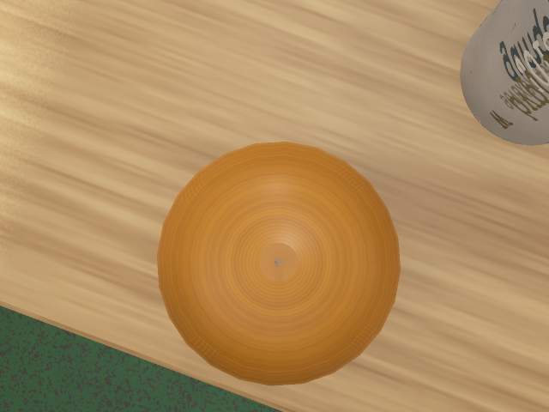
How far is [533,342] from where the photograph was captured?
344 millimetres

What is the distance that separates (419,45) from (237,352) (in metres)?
0.143

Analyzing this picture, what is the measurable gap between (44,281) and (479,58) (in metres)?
0.177

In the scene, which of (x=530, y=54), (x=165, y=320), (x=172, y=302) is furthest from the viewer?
(x=165, y=320)

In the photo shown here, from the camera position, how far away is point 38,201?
13.73 inches

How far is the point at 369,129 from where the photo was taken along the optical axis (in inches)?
13.77

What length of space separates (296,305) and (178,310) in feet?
0.129

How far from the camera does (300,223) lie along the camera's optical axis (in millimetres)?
275

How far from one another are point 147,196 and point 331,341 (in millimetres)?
104

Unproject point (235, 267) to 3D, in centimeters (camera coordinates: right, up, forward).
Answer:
(-1.2, -1.8, 27.4)

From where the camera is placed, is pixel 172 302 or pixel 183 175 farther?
pixel 183 175

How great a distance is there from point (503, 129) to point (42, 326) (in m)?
0.981

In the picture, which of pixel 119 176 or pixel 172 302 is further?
pixel 119 176

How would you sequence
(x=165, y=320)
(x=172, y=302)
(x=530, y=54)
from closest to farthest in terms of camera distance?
(x=530, y=54), (x=172, y=302), (x=165, y=320)

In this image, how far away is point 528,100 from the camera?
0.286 meters

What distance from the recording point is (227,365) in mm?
290

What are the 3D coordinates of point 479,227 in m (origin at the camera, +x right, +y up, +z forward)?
(0.077, -0.008, 0.347)

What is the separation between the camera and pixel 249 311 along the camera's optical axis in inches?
10.79

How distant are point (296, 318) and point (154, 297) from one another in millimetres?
88

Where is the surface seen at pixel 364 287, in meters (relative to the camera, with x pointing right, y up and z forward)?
(0.027, -0.025, 0.280)

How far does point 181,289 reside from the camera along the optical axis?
284 millimetres

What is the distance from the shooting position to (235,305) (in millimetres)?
275
